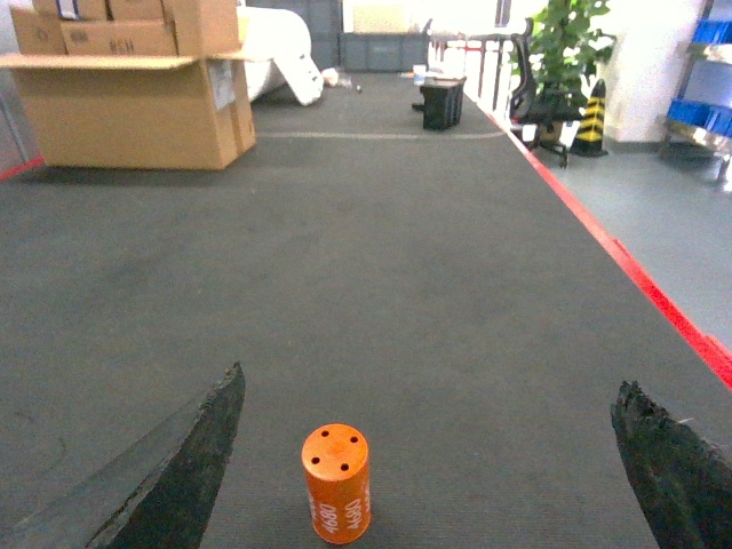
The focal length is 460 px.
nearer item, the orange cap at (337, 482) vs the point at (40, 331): orange cap at (337, 482)
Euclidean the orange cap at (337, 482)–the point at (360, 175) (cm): 87.8
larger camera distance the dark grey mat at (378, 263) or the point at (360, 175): point at (360, 175)
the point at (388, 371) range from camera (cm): 49.6
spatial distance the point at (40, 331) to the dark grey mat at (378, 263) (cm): 45.0
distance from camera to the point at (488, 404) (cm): 45.4
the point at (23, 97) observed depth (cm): 105.4
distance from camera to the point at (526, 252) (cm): 75.0
